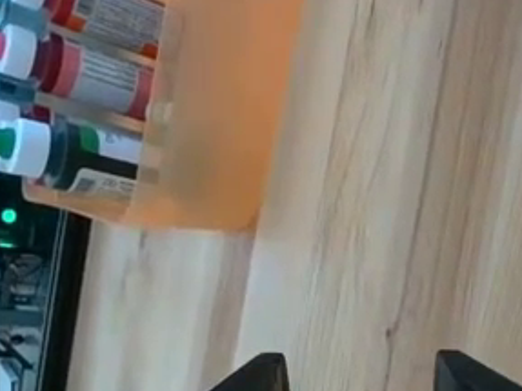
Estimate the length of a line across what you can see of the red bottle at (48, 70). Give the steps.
True size ≈ 3.1 cm
Edge pixels: (43, 89), (59, 37)
Size in pixels = √((59 - 43)² + (89 - 37)²) = 54 px
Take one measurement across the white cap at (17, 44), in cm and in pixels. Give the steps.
True size ≈ 2.7 cm
Edge pixels: (10, 75), (22, 27)
Size in pixels = √((22 - 10)² + (75 - 27)²) = 49 px
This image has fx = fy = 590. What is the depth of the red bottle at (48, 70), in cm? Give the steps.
Distance = focal length × true size / size in pixels = 590 × 3.1 / 54 = 33.9 cm
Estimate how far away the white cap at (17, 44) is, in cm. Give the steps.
Distance = focal length × true size / size in pixels = 590 × 2.7 / 49 = 32.5 cm
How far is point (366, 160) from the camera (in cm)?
23.4
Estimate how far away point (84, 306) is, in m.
0.459
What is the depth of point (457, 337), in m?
0.194
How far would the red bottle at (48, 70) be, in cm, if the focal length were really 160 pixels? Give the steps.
Distance = focal length × true size / size in pixels = 160 × 3.1 / 54 = 9.2 cm
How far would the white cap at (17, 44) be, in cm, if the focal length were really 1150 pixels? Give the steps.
Distance = focal length × true size / size in pixels = 1150 × 2.7 / 49 = 63.4 cm
